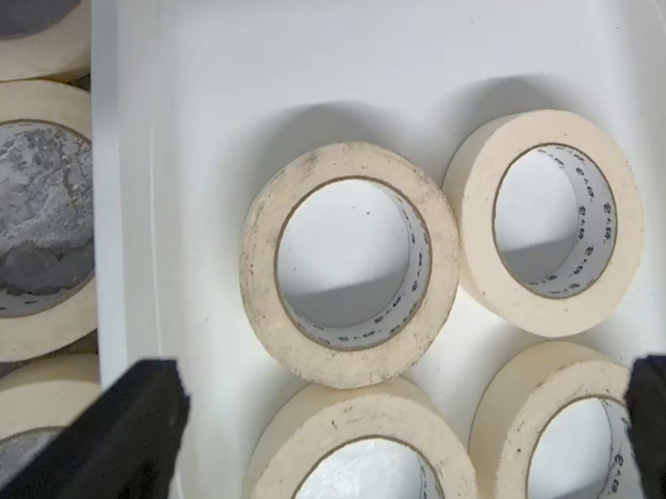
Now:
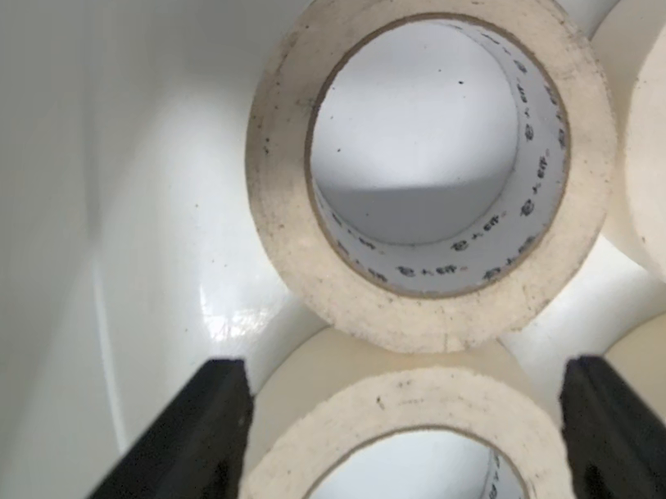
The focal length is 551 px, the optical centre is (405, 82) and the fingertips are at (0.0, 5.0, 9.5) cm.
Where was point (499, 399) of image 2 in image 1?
[408, 411]
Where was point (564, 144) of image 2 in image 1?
[427, 242]
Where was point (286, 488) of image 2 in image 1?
[280, 492]
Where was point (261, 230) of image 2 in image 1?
[252, 321]
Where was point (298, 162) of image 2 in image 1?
[271, 276]
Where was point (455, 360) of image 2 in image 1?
[378, 389]
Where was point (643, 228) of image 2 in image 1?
[482, 286]
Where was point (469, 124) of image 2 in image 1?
[377, 239]
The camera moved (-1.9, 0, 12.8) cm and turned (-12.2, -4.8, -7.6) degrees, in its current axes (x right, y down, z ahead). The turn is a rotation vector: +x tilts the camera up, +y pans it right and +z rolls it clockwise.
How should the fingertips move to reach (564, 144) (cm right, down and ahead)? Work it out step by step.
Match in image 1: (427, 242)
Lens distortion: small
Without the rotation = (427, 242) rotated by (12.2, 4.8, 7.6) degrees = (459, 126)
Shift in x = 459 - 564 = -105 px
Pixels from centre = 459 - 405 = 54 px
Depth = (focal length * move right - pixels from centre * move ahead) / shift = (551 * (-1.9) - 54 * 12.8) / (-105) = (-1046.9 - 691.2) / (-105) = -1738.1 / (-105) = 16.6 cm
Right of the camera ≈ 4.8 cm
Down from the camera ≈ 1.7 cm
Offset = (right, down, depth) - fingertips = (4.8, 1.7, 16.6) - (0.0, 5.0, 9.5) = (4.8, -3.3, 7.1) cm
Between the fingers? no
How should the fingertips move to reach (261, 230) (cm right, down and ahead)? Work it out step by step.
Match in image 1: (252, 321)
Lens distortion: small, but non-square pixels can throw off triangulation
Depth by eye ≈ 15.3 cm
Right of the camera ≈ -4.0 cm
Down from the camera ≈ 3.8 cm
Offset = (right, down, depth) - fingertips = (-4.0, 3.8, 15.3) - (0.0, 5.0, 9.5) = (-4.0, -1.2, 5.8) cm
Between the fingers? no
